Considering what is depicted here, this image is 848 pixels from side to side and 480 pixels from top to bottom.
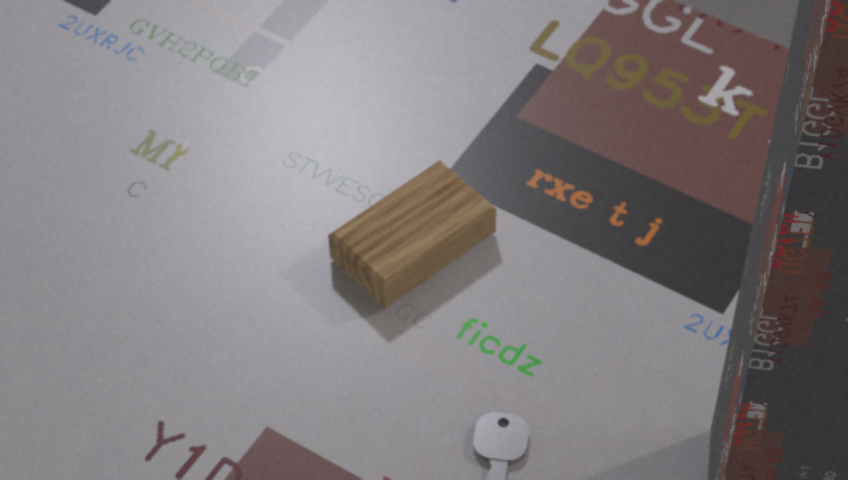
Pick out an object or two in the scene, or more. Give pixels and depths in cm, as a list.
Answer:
- block (412,233): 65.5 cm

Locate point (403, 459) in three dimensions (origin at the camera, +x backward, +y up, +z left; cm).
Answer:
(-61.5, -7.4, 0.7)

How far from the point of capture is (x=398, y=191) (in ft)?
2.188

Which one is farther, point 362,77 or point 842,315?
point 362,77

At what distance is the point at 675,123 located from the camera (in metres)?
0.707

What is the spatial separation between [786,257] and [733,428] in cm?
8.4

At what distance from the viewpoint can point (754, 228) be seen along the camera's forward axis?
1.726 ft

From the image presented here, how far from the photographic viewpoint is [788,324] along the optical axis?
47.8 cm

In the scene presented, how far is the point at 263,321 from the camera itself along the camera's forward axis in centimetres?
65.1

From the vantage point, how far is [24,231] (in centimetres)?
67.8

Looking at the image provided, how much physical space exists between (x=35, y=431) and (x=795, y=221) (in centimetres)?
29.4

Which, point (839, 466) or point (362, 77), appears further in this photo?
point (362, 77)

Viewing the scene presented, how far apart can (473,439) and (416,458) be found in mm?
20

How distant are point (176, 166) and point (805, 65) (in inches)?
12.80

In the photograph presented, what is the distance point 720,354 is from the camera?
640 mm

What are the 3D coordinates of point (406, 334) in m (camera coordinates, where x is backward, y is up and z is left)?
(-0.647, -0.033, 0.006)

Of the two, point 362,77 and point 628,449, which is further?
point 362,77

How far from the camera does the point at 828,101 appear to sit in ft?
1.350
